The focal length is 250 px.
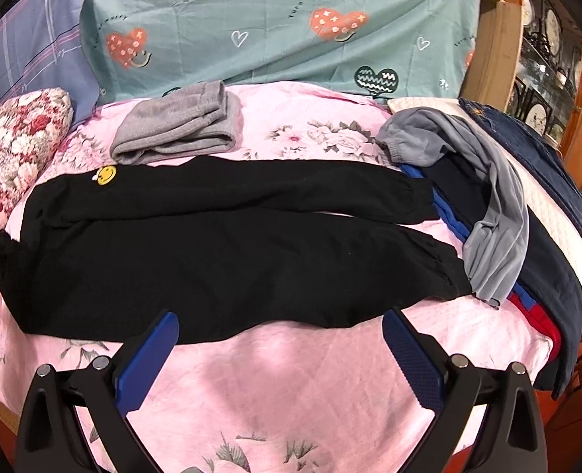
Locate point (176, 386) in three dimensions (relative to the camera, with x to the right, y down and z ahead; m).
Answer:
(-0.098, 0.129, 0.165)

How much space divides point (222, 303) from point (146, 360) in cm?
16.0

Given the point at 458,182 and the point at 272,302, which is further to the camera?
the point at 458,182

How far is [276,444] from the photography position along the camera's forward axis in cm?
13.6

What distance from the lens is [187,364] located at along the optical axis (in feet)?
0.598

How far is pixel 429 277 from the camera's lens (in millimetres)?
239

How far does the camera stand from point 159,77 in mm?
537

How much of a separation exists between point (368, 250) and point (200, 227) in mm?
215

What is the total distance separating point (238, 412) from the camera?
0.512 ft

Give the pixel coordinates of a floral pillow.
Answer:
(10, 148)

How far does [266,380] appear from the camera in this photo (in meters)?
0.180

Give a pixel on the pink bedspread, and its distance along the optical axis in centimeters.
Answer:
(285, 386), 17.7 centimeters

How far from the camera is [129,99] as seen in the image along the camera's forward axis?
1.858ft

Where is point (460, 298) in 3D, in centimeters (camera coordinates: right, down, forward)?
(21.5, 7.6, 24.8)

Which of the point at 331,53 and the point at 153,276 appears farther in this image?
the point at 331,53

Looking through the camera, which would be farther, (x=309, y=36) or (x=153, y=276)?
(x=309, y=36)

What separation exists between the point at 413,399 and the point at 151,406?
0.227m

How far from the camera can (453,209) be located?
366 mm

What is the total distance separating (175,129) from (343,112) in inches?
16.20
